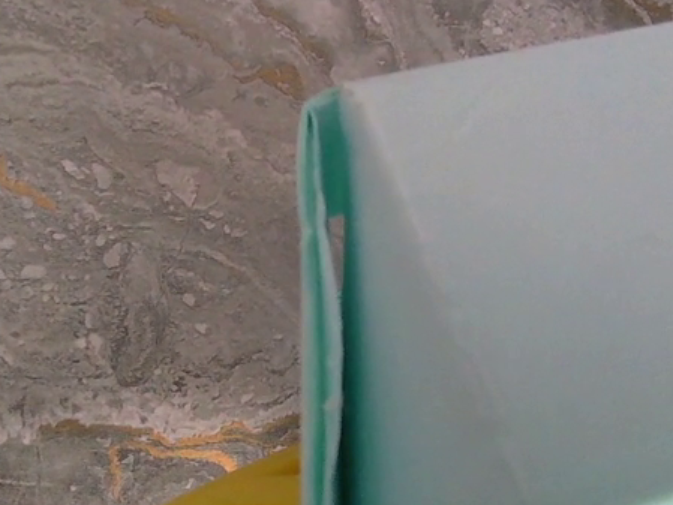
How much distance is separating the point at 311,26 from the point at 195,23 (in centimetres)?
2.7

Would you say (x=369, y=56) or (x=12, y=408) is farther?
(x=369, y=56)

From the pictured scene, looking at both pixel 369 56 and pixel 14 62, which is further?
pixel 369 56

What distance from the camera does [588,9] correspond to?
0.543 ft

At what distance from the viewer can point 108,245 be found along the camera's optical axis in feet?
0.411

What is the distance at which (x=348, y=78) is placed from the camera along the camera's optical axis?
14.2 cm

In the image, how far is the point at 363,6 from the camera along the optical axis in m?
0.144

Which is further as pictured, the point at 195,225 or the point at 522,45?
the point at 522,45

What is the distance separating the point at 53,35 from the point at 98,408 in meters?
0.079

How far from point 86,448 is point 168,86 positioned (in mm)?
80

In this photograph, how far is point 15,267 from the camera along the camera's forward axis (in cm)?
12.0

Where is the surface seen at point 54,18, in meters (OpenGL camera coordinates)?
(-0.058, 0.049, -0.122)

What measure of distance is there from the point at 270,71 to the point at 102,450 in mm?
92

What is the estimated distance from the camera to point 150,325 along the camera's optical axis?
12.8cm

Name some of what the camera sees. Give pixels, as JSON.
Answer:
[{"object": "paper box", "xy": [577, 270]}]

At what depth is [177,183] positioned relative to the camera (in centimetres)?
13.0

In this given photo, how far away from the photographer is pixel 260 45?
136 millimetres

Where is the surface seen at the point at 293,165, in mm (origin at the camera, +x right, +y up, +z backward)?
(-10, 20, -138)
